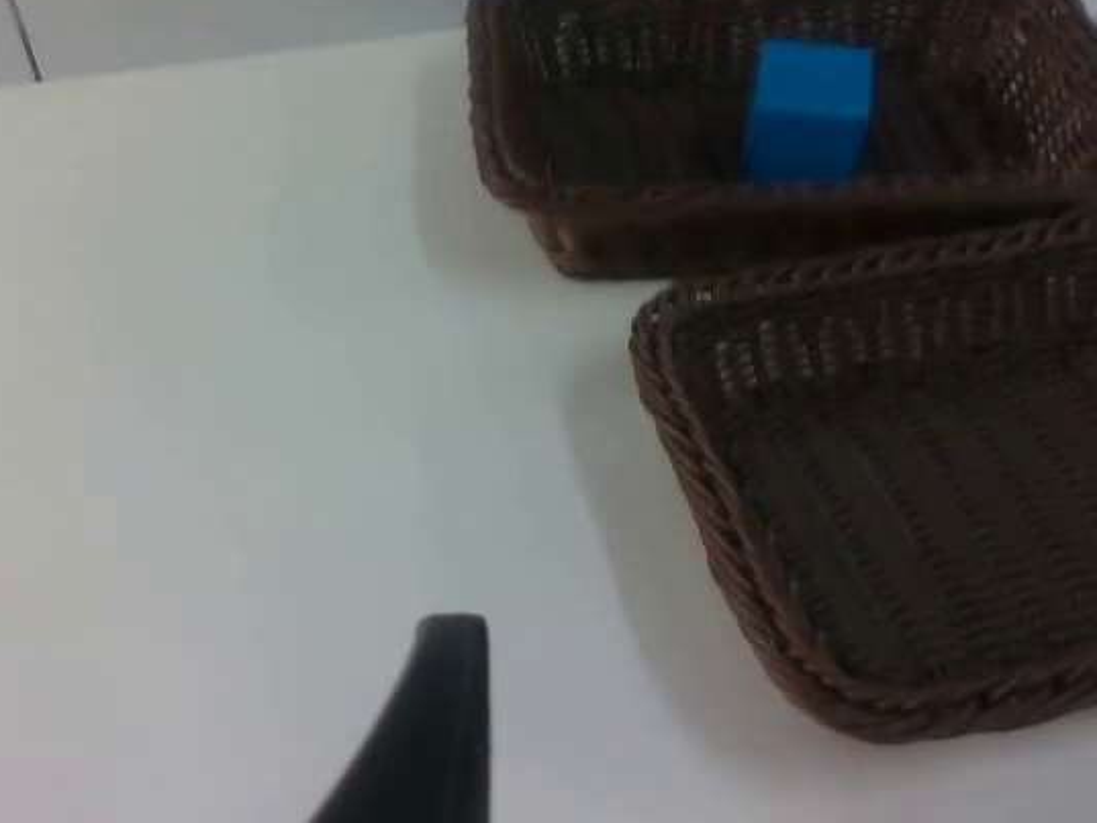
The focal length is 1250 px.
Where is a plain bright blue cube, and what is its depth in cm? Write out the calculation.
Pixel: (807, 119)
Edge pixels: (749, 109), (869, 121)
Span in the image = sqrt((869 - 749)^2 + (121 - 109)^2) = 121 px
Actual span: about 5.1 cm
Depth = focal length * actual span / span in the image = 1250 * 5.1 / 121 = 52.7 cm
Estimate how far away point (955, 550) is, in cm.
46.0
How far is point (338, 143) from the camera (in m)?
0.658
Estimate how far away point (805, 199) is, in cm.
51.1
